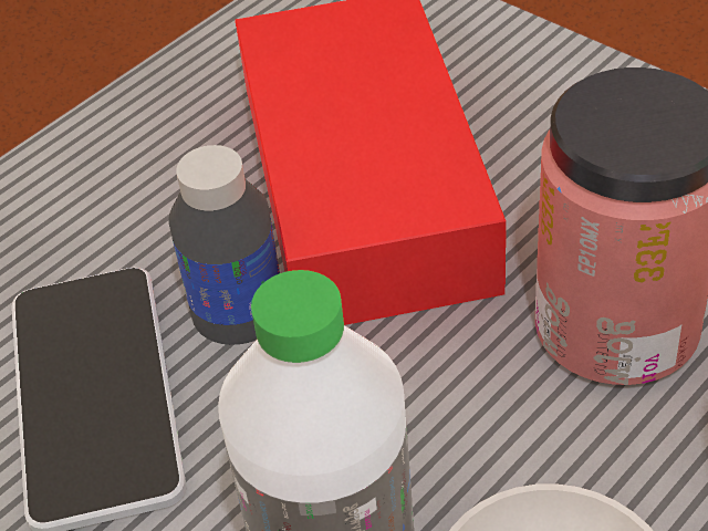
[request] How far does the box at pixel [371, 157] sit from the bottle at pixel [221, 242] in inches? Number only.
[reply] 4
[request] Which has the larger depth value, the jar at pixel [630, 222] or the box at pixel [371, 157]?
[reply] box
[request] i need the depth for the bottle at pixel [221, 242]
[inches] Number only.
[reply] 24
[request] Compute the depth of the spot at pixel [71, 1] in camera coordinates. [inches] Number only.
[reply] 92
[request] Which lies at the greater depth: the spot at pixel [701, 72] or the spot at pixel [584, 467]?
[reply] spot at pixel [701, 72]
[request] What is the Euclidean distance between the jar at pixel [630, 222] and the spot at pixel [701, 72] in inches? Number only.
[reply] 64
